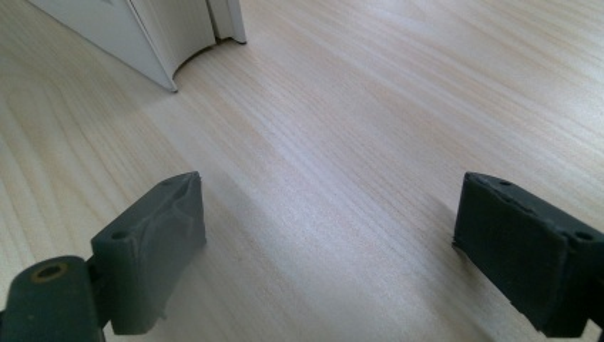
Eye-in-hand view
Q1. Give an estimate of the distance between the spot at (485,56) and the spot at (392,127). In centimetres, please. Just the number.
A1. 6.3

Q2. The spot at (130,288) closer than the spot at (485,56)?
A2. yes

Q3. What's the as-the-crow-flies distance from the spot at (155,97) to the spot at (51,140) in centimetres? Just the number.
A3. 4.3

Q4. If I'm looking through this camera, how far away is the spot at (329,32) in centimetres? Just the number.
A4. 15.0

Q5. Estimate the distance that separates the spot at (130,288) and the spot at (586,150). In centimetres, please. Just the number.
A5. 15.7

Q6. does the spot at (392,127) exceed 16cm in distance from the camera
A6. no

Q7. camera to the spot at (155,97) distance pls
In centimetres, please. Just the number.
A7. 13.2

